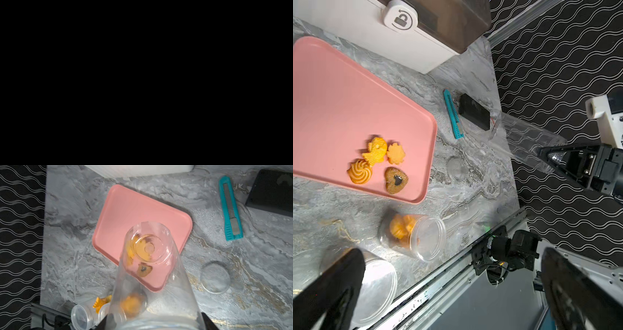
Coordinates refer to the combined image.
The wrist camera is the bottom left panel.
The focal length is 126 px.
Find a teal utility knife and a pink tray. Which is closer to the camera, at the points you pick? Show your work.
Teal utility knife: pixel (230, 210), depth ≈ 29.0 cm
Pink tray: pixel (138, 208), depth ≈ 39.4 cm
Depths: 29.0 < 39.4
Closer: teal utility knife
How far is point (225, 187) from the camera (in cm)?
29.8
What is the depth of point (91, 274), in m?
0.469
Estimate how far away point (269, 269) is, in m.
0.266
